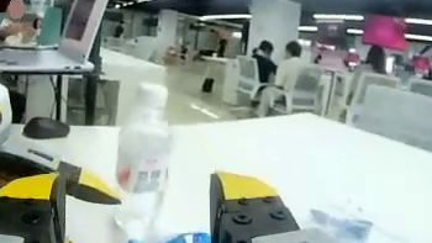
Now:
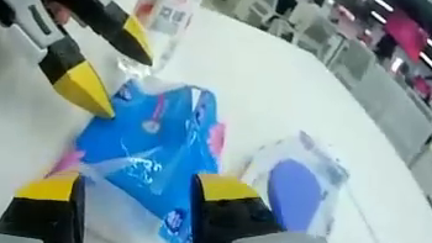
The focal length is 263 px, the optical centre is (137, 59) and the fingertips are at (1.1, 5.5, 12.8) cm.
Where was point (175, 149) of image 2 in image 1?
out of view
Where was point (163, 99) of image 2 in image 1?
out of view
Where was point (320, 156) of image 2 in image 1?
[336, 223]
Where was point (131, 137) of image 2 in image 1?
out of view
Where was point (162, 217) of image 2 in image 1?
out of view
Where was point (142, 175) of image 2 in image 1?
out of view
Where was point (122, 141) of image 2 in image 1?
out of view
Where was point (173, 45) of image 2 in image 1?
[161, 193]
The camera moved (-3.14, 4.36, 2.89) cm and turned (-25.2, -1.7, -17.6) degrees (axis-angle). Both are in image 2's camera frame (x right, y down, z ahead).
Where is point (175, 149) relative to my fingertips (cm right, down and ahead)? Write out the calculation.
Match in image 1: out of view, so can't triangulate
Estimated depth ≈ 16.5 cm
Right of the camera ≈ 2.6 cm
Down from the camera ≈ 6.0 cm
Offset = (right, down, depth) − fingertips = (2.6, 6.0, 16.5) − (1.1, 5.5, 12.8) = (1.5, 0.5, 3.7) cm
Between the fingers? no
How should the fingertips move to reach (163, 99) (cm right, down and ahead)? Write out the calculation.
Match in image 1: out of view, so can't triangulate
Estimated depth ≈ 21.7 cm
Right of the camera = (x − centre x) × depth / focal length = (163 − 137) × 21.7 / 263 = 2.1 cm
Down from the camera = (y − centre y) × depth / focal length = (99 − 59) × 21.7 / 263 = 3.3 cm
Offset = (right, down, depth) − fingertips = (2.1, 3.3, 21.7) − (1.1, 5.5, 12.8) = (1.0, -2.2, 8.9) cm
Between the fingers? no
